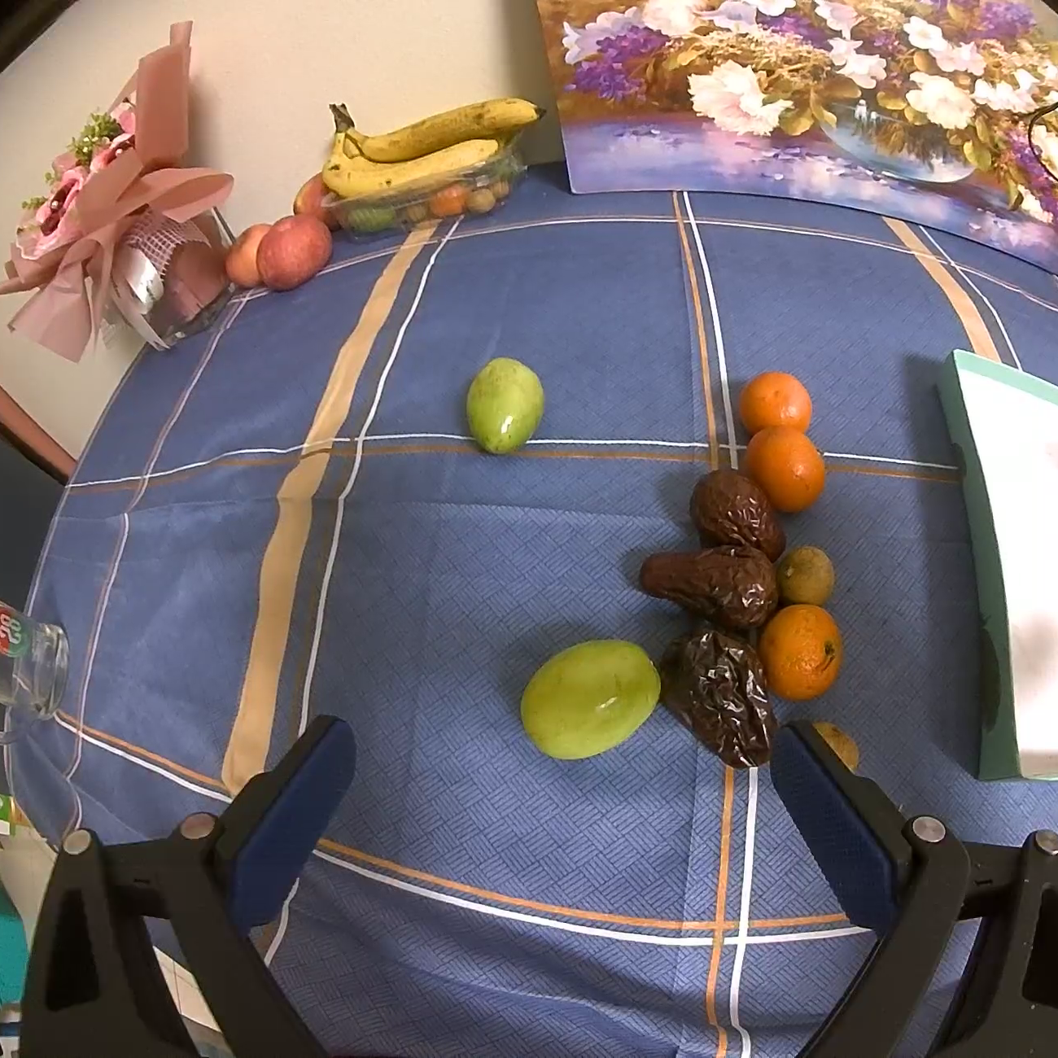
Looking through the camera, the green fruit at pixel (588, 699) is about 15.9 centimetres away.
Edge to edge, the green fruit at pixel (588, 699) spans 4.9 centimetres.
